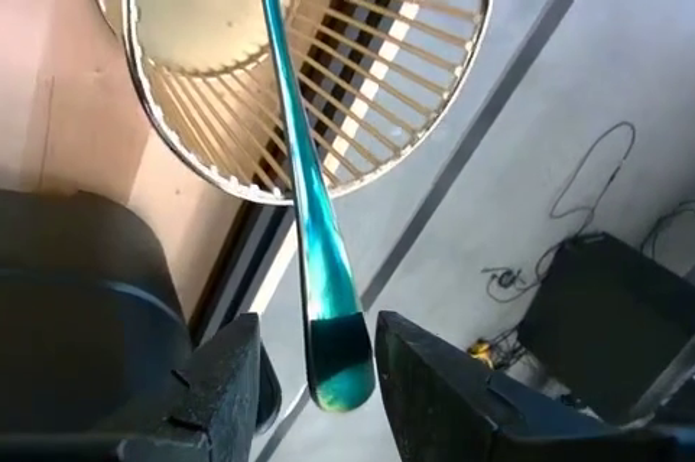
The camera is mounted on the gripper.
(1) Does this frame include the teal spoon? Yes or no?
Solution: Yes
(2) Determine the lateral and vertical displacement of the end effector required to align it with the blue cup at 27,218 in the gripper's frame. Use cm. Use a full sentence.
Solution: I can't tell, because I don't see any blue cup.
